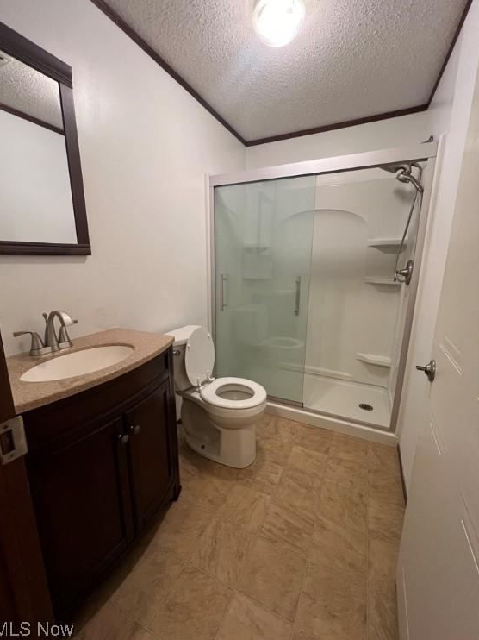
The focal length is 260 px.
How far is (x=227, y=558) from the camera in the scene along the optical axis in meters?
1.18

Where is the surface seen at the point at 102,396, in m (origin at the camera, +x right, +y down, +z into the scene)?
(-0.47, 0.26, 0.88)

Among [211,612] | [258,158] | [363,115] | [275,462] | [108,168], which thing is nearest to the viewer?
[211,612]

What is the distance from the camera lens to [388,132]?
2097 mm

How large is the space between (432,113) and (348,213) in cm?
87

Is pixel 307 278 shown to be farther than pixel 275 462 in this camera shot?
Yes

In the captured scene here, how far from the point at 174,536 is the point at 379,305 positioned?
2.39 m

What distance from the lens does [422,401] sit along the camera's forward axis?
4.43 feet

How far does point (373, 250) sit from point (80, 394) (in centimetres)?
258

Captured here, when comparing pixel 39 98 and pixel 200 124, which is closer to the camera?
pixel 39 98

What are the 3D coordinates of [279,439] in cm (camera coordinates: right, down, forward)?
(30, 89, 195)

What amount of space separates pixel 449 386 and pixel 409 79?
209 cm

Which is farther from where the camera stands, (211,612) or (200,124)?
(200,124)

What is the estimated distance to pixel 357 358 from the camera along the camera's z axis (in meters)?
2.67

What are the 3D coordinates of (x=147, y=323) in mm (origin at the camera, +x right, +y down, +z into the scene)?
(-590, 16, 1665)

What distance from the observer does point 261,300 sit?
2357 mm

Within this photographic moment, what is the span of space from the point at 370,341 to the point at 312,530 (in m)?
1.82

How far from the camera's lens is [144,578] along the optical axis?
1104 mm

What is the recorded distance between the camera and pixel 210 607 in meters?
1.01

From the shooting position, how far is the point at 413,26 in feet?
4.31

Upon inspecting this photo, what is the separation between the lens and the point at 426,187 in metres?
1.56

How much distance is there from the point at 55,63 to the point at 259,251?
5.34ft

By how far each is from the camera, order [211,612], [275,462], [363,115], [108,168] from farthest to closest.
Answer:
[363,115] > [275,462] > [108,168] > [211,612]
